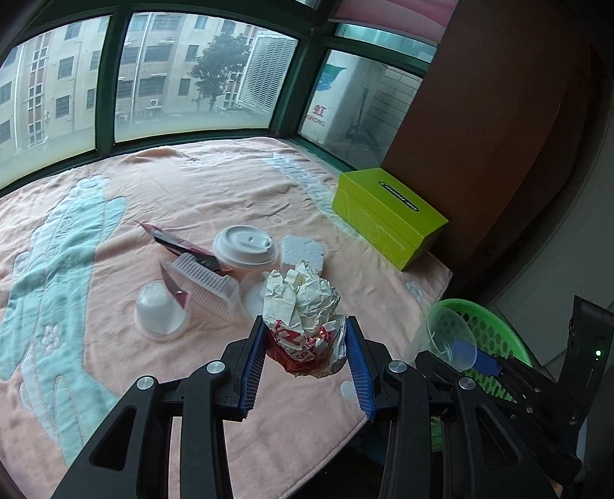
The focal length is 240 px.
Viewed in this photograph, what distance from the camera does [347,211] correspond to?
485 mm

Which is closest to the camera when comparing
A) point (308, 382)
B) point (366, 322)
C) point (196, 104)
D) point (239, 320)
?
point (308, 382)

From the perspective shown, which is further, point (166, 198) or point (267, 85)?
point (267, 85)

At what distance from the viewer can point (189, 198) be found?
0.396m

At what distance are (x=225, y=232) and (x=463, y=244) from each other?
48.2cm

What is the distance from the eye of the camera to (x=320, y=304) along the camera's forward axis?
0.371 ft

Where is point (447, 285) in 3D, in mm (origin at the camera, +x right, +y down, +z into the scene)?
(298, 72, 443)

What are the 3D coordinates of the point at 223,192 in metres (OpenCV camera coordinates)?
(-0.161, -0.113, 0.441)

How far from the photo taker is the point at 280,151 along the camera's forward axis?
0.700 m

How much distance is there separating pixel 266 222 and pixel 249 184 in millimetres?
133

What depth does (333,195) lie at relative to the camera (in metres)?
0.566

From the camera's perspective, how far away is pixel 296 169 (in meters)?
0.631

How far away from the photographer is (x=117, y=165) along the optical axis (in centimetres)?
40.5

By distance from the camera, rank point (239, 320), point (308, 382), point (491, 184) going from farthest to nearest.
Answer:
point (491, 184) → point (239, 320) → point (308, 382)

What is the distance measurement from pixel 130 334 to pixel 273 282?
7.79 inches

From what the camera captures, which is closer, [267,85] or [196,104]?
[196,104]

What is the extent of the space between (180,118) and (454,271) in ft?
2.760

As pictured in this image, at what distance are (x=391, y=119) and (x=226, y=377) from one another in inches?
52.59

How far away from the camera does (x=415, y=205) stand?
438 mm

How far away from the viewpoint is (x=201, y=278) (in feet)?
0.727

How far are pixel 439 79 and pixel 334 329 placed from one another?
557mm

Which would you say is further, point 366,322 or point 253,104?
point 253,104

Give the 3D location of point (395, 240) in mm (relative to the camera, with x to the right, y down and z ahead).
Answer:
(159, -17, 414)
